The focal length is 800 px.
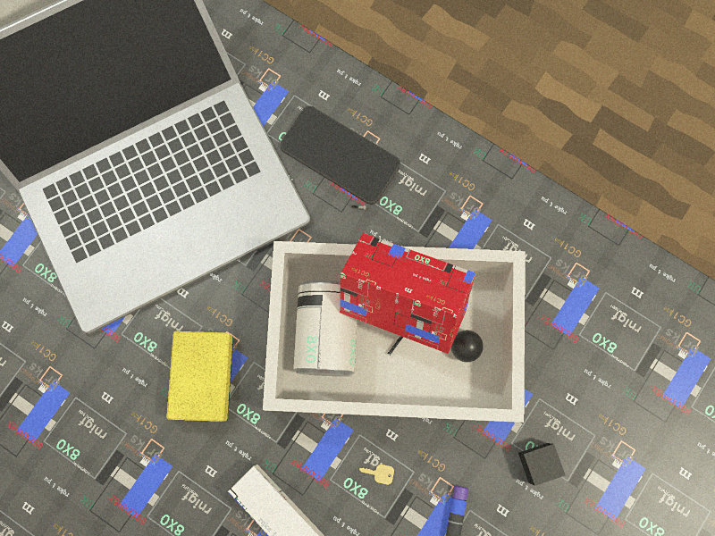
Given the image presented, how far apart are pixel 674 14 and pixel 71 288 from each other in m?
1.514

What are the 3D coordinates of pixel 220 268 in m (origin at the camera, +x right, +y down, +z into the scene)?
(-0.176, 0.001, 1.031)

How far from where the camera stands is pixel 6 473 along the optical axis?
0.991 metres

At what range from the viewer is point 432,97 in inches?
72.29

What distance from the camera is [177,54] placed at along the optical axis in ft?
3.304

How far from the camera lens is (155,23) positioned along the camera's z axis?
3.180ft

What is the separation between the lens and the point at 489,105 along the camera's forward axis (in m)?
1.830

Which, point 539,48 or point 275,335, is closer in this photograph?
point 275,335

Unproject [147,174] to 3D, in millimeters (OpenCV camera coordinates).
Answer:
(-273, -122, 1047)

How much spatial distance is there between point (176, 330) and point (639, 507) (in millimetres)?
610

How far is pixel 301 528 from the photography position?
938 millimetres

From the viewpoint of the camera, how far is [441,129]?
1.064 metres

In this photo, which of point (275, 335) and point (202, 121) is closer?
point (275, 335)

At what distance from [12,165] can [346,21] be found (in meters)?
1.048

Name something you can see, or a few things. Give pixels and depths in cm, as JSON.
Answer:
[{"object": "can", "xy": [323, 331], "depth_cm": 94.0}, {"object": "box", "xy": [405, 292], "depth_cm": 86.7}, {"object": "key", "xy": [381, 473], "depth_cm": 98.0}, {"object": "sponge", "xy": [200, 376], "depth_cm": 97.7}]

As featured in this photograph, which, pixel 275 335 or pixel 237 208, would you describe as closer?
pixel 275 335

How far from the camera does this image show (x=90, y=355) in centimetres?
101.7

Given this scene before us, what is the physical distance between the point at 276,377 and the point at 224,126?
0.347 m
